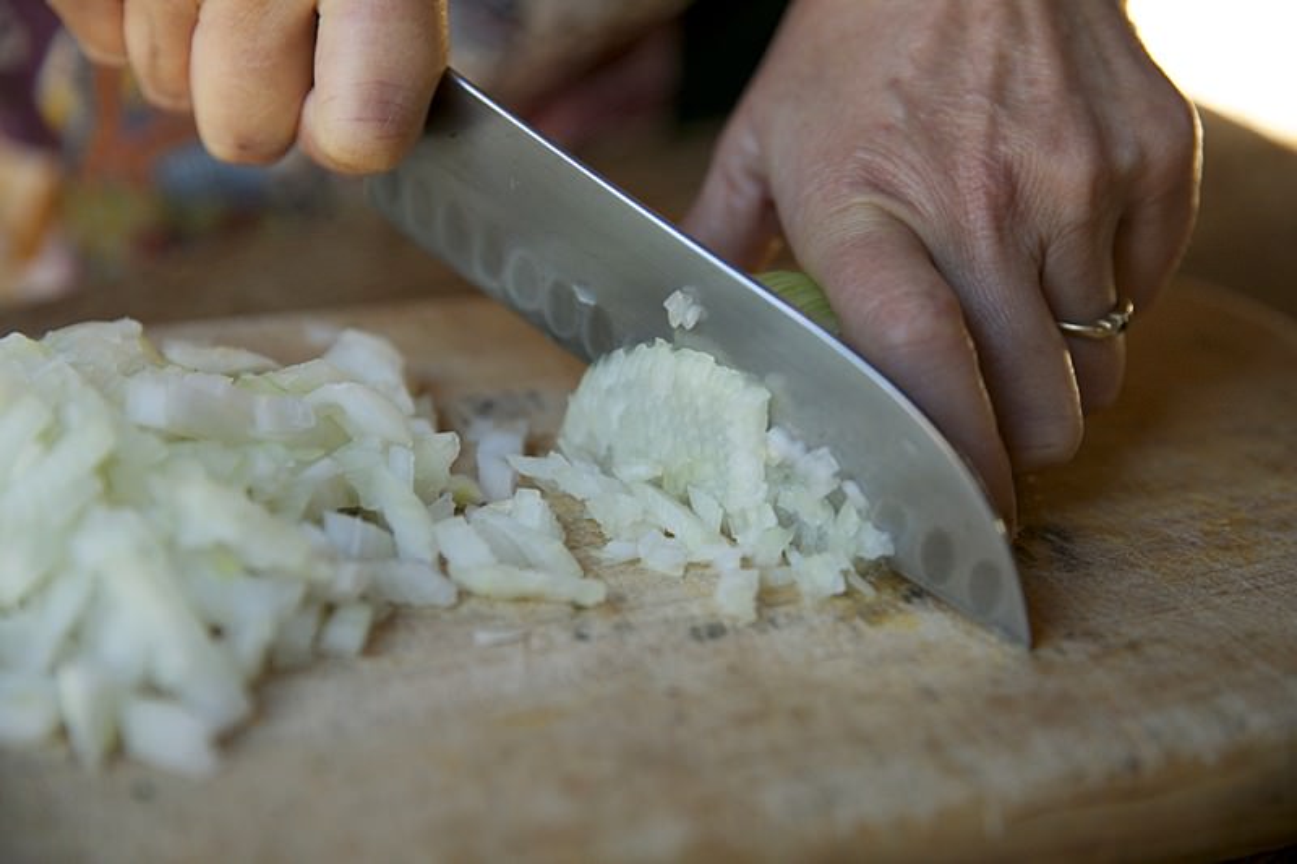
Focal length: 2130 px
1. How far does the camera sit from the knife at pixel column 746, row 328? Answer in cm. Tell me briefly.
I'd estimate 41cm.
